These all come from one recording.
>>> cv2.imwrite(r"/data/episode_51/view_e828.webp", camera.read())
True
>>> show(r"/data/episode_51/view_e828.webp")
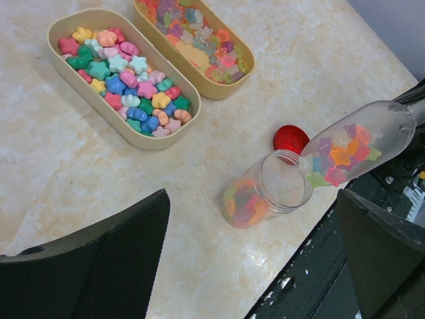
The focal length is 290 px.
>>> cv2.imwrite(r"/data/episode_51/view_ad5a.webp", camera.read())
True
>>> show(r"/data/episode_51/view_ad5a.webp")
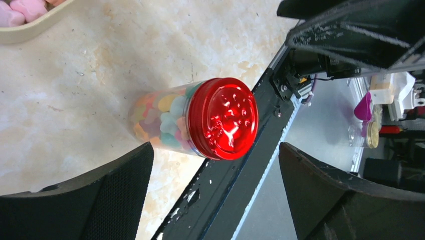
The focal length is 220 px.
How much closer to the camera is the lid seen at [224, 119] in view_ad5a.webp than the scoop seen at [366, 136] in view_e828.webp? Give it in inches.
4.1 inches
